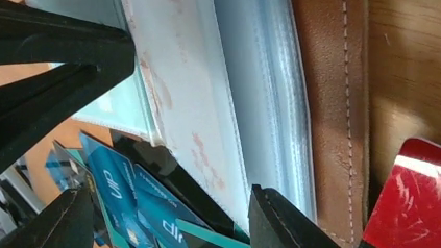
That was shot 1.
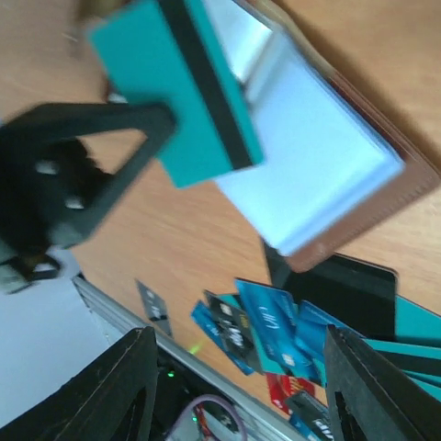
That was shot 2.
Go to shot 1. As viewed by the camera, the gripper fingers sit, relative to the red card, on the left.
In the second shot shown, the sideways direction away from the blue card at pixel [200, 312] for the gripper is right.
